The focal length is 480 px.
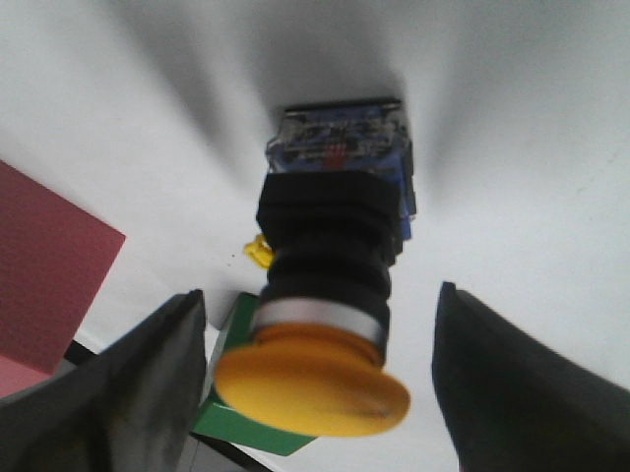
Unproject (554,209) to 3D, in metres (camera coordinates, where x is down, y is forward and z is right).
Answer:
(-0.001, 0.150, 0.074)

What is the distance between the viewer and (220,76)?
0.135m

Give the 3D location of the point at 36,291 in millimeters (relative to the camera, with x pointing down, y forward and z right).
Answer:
(25, 158, -91)

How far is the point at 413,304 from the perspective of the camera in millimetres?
205

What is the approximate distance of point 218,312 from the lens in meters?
0.236

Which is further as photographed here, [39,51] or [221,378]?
[39,51]

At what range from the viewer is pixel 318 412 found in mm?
87

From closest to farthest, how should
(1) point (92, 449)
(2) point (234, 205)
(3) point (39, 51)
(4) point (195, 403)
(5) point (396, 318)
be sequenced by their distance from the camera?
(1) point (92, 449) < (4) point (195, 403) < (3) point (39, 51) < (2) point (234, 205) < (5) point (396, 318)

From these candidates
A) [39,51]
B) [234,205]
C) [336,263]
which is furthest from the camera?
[234,205]

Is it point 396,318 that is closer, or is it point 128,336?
point 128,336

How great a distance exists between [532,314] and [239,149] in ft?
0.434

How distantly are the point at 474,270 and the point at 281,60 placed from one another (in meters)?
0.107

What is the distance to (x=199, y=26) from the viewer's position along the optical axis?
0.123 m

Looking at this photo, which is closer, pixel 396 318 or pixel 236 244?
pixel 236 244

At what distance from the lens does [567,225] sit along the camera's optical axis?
0.506 ft

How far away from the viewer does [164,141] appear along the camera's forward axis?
0.158 metres

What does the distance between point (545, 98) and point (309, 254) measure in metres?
0.072

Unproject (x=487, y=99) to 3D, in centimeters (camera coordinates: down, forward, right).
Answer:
(-2.9, 12.4, 4.4)

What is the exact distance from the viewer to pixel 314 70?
4.97 inches

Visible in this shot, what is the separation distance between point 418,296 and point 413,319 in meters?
0.019

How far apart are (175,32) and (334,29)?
42 millimetres

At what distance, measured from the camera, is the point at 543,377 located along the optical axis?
0.273 ft

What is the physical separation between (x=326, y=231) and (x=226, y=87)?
6.0cm
